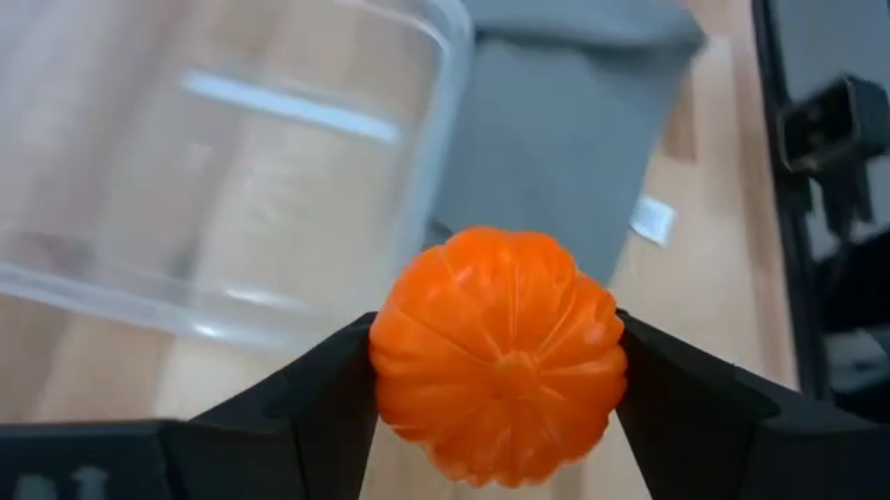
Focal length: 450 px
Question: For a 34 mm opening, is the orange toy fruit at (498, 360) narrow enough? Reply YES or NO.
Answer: NO.

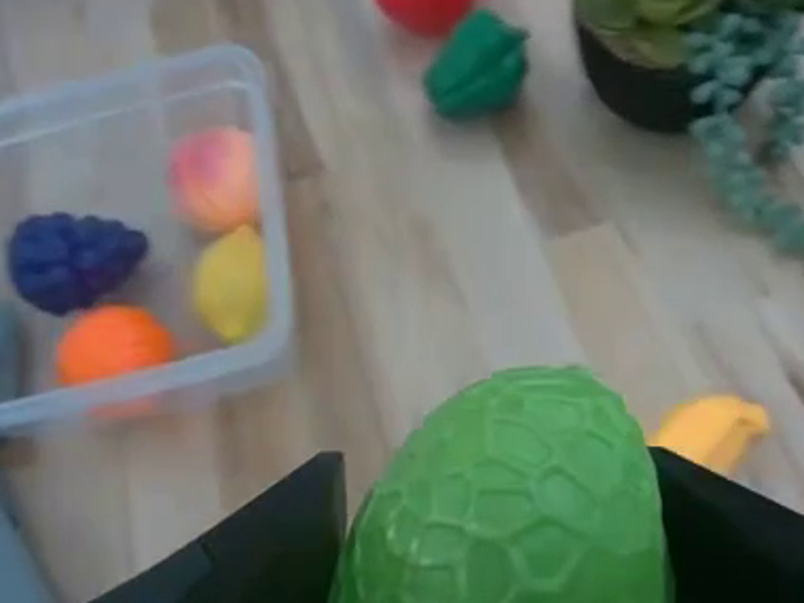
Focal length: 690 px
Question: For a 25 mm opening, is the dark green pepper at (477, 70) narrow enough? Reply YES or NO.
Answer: NO.

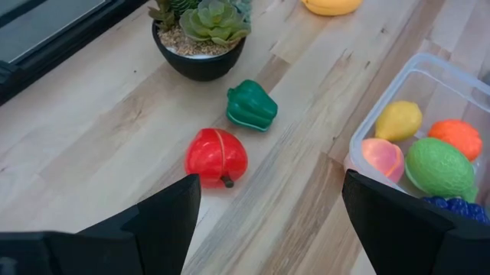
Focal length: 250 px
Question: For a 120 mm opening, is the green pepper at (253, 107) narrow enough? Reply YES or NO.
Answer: YES.

